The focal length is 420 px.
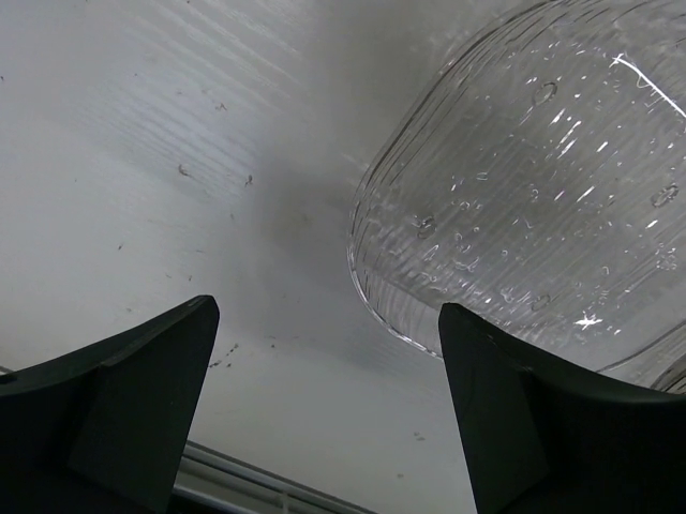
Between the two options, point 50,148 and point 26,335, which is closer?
point 50,148

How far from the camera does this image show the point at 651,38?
13.3cm

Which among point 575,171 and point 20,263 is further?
point 20,263

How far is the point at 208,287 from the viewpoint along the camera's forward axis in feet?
0.629

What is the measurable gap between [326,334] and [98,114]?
131 millimetres

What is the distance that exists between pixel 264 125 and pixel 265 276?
2.60 inches

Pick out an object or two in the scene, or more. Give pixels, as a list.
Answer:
- clear plate (536, 182)

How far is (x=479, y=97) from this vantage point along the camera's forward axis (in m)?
0.145

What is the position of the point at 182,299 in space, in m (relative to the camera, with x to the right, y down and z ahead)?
(-0.075, 0.018, 0.196)

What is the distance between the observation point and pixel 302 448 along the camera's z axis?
250 mm

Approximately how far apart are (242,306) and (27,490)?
5.16 inches

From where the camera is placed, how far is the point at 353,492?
0.272 meters

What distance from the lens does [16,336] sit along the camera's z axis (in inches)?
8.41

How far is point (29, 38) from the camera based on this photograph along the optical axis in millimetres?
141

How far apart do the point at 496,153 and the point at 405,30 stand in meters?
0.054

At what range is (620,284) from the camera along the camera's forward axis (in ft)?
0.594

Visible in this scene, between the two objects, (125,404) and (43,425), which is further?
(125,404)

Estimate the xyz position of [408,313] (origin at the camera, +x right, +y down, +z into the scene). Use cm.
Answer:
(3.0, 2.4, 19.4)
